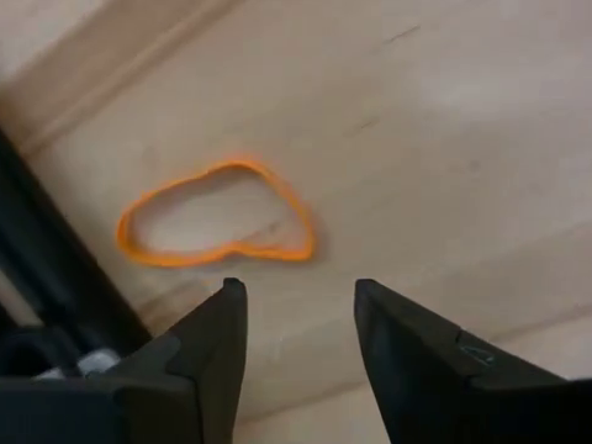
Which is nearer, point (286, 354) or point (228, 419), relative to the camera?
point (228, 419)

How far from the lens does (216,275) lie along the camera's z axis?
0.496 feet

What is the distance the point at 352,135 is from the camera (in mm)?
130

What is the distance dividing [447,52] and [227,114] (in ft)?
0.226

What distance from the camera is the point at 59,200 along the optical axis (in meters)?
0.145

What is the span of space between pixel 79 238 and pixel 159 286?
36 millimetres

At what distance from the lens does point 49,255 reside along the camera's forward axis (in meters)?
0.136

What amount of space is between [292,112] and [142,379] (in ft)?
0.315

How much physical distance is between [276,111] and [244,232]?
44mm

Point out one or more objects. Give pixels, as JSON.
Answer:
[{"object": "orange rubber band", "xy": [216, 231]}]

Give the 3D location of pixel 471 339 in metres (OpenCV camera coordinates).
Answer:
(0.031, 0.021, 0.073)

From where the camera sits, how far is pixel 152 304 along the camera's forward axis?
15.8 cm

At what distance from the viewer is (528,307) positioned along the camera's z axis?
14.7cm

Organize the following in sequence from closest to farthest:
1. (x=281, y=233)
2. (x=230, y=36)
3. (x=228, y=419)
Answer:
(x=228, y=419), (x=230, y=36), (x=281, y=233)

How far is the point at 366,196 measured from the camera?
0.137 m

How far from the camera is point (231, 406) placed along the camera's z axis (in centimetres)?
8.2

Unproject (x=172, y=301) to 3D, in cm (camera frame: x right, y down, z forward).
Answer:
(-5.0, 3.2, 15.7)
